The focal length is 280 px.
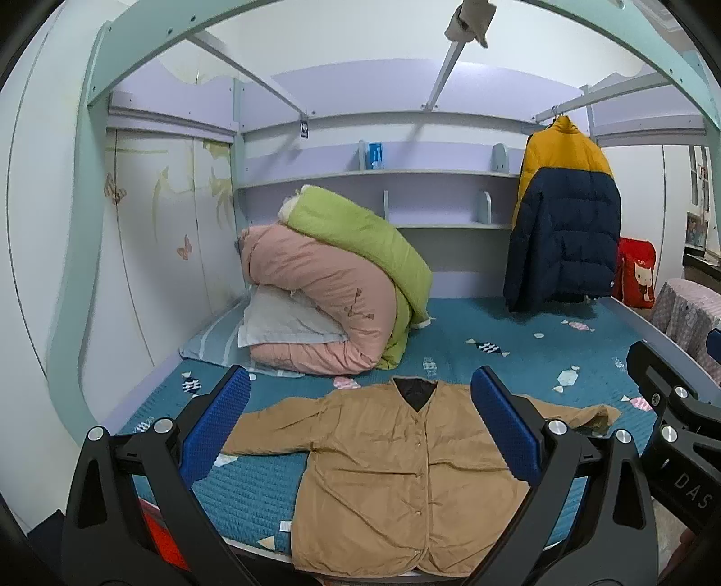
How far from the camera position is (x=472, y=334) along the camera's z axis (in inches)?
40.95

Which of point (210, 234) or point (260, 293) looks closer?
point (260, 293)

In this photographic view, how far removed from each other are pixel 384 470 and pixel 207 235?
3.614ft

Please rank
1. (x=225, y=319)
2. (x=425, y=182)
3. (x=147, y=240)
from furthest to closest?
(x=425, y=182) → (x=225, y=319) → (x=147, y=240)

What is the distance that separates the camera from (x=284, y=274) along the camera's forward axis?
835 mm

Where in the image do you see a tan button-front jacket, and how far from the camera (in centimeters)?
[397,469], 48.4 centimeters

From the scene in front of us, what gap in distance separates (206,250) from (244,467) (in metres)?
0.899

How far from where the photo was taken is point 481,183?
1135 millimetres

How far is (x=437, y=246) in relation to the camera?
1313 millimetres

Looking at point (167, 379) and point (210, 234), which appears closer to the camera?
point (167, 379)

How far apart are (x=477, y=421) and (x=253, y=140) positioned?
1529 mm

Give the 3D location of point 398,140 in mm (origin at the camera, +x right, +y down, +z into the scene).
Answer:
(177, -707, 1164)

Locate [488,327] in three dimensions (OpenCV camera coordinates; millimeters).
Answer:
(540, 156, 1078)

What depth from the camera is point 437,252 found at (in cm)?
132.3

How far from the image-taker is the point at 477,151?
1.122 metres

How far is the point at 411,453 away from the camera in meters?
0.524

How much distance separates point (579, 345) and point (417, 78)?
4.517 feet

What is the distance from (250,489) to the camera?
442 mm
